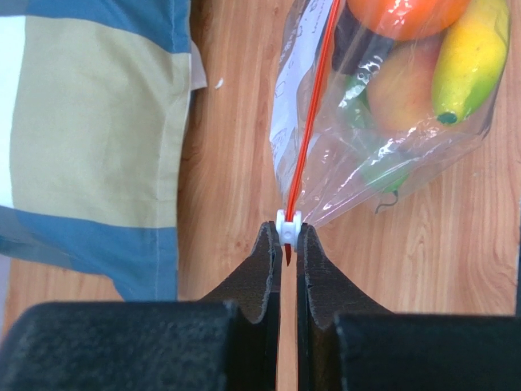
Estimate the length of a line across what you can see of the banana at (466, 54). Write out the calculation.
Actual size ≈ 3.6 cm
Edges: (441, 46), (503, 67)
Apparent size = √((503 - 441)² + (67 - 46)²) = 65 px
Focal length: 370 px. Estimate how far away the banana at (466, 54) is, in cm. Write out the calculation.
Depth = focal length · actual size / apparent size = 370 · 3.6 / 65 = 20.5 cm
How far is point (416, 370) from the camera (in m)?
0.030
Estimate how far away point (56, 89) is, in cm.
36.1
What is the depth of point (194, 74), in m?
0.431
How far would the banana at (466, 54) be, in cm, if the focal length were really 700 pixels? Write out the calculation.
Depth = focal length · actual size / apparent size = 700 · 3.6 / 65 = 38.8 cm
